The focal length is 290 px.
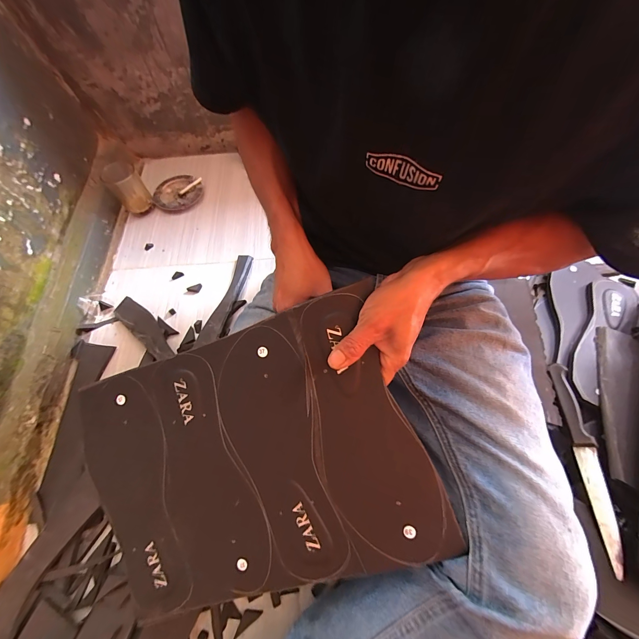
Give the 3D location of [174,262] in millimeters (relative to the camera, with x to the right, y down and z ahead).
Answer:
(-313, -124, 627)

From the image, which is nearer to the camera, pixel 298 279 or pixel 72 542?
pixel 298 279

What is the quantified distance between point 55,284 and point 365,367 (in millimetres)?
622

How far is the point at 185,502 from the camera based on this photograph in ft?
0.990

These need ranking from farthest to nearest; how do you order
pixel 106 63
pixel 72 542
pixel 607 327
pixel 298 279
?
pixel 106 63
pixel 607 327
pixel 72 542
pixel 298 279

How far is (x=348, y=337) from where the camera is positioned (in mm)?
265

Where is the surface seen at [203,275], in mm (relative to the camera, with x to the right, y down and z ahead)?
(-241, -91, 602)

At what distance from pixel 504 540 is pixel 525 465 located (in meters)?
0.064

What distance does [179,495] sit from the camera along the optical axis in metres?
0.303

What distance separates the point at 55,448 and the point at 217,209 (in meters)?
0.551

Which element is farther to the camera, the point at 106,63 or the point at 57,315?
the point at 106,63

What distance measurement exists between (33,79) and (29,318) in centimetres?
46.3

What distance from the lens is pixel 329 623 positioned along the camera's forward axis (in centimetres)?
28.8

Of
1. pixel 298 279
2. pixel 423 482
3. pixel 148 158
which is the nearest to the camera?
pixel 423 482

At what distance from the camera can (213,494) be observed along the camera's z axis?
0.300 m

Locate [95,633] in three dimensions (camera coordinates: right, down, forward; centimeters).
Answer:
(-25.5, 35.7, 32.7)

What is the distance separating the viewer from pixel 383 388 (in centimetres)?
27.3

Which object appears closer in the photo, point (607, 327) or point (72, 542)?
point (72, 542)

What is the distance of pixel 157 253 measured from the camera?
0.637 meters

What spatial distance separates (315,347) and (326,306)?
41 millimetres

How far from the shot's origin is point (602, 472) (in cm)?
37.0

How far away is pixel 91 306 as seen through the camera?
0.576m

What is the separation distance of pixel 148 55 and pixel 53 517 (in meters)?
0.832
